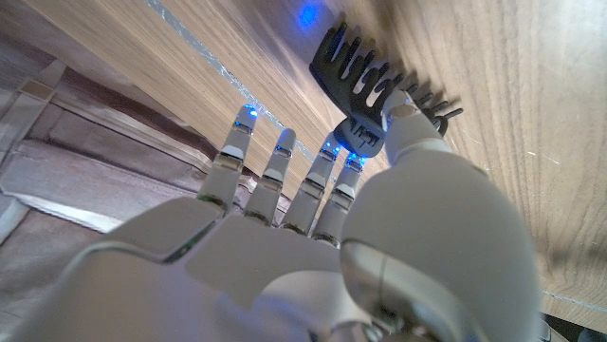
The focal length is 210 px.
Q: At what distance from the camera does point (77, 103) appear (mm)?
A: 318 mm
Q: Point (266, 126) — depth (mm)?
A: 314 mm
Q: What's the distance to point (495, 172) from the camera position (mm)?
A: 199 mm
Q: I want to know how far point (553, 107) is from the camera. Answer in mm.
A: 132 mm
Q: which is nearer, point (432, 30) or point (283, 66)
A: point (432, 30)
Q: What distance is there between point (553, 107) and point (58, 201) (mm)?
A: 558 mm
Q: Report the depth value at point (58, 201). Answer in mm.
A: 314 mm
Q: How much distance lies between point (495, 172) and point (283, 66), point to point (mm)?
A: 219 mm
